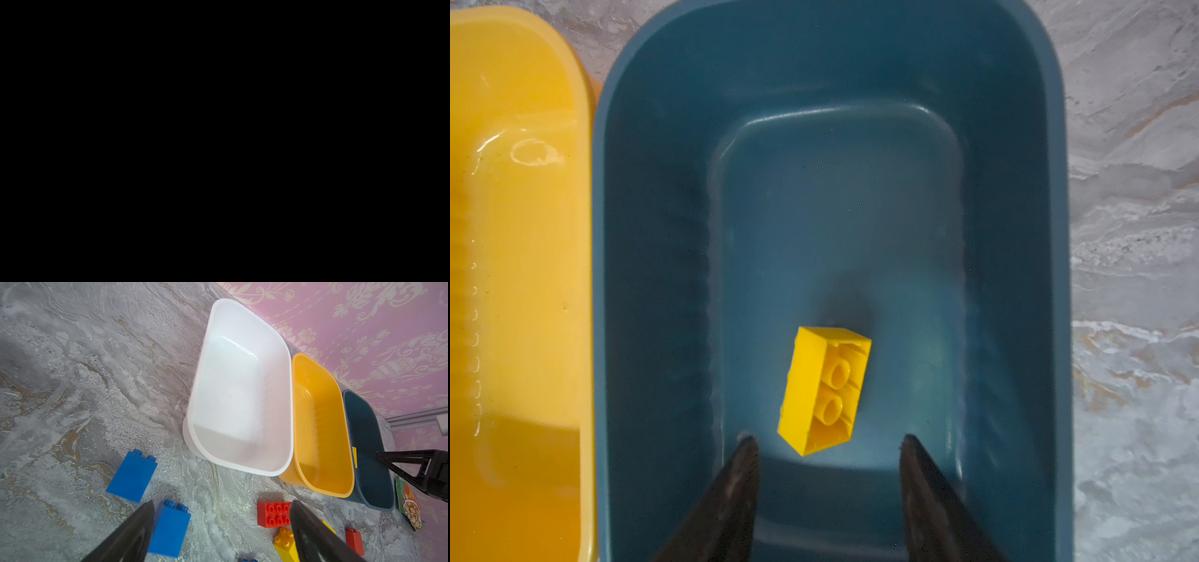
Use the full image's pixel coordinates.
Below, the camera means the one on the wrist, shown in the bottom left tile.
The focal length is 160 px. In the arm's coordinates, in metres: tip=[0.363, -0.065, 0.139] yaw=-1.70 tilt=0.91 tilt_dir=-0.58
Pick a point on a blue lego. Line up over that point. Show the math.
Blue lego: at (169, 531)
Where the gripper would land: (171, 492)
Gap right in the picture ≈ -0.006 m
Gap up in the picture ≈ -0.033 m
Picture right, in the arm's axes = (cos(yaw), sin(yaw)) = (cos(-1.70), sin(-1.70)) = (-0.129, -0.992)
Picture up, in the arm's axes = (-sin(yaw), cos(yaw)) = (0.992, -0.129)
Move = gap right * picture right + gap up * picture up = -0.006 * (-0.129, -0.992) + (-0.033) * (0.992, -0.129) = (-0.032, 0.010) m
Goal = tip + move = (0.363, -0.065) + (-0.032, 0.010) = (0.331, -0.055) m
Distance to move = sqrt((-0.032)^2 + 0.010^2) = 0.034 m
Lined up before the move (within 0.02 m)? 0.034 >= 0.02, so no
